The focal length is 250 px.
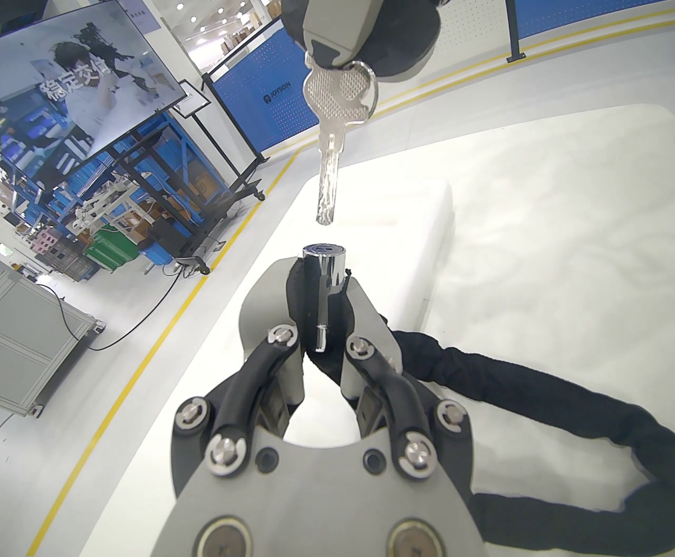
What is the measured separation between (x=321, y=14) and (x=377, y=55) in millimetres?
22

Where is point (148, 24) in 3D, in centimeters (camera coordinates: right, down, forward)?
(-176.1, -261.5, 226.8)

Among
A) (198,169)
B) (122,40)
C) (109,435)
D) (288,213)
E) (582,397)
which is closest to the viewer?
(582,397)

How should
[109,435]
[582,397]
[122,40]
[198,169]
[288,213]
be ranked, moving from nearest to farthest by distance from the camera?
[582,397] < [288,213] < [109,435] < [122,40] < [198,169]

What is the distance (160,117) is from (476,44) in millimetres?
2916

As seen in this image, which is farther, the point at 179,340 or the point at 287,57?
the point at 287,57

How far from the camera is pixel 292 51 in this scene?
7.619 feet

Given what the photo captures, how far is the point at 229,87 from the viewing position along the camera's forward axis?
2.789m

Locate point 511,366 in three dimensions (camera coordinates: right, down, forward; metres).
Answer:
(0.142, 0.063, 0.182)

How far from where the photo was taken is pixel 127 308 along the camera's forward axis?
2330 millimetres

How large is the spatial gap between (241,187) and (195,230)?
106.4 centimetres

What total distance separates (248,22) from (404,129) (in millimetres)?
2304

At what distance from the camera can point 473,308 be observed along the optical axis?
9.18 inches

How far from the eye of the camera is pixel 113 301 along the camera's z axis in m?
2.688

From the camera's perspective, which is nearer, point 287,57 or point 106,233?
point 287,57

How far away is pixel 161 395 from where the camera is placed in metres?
1.292

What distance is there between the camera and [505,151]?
35.3cm

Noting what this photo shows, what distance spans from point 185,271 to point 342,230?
2.275 metres

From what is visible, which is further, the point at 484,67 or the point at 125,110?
the point at 484,67

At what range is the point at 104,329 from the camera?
2.274m

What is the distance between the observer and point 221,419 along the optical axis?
0.221 ft

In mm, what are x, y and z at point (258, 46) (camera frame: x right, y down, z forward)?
(-644, -2361, 2383)

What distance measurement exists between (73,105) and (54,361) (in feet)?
6.565
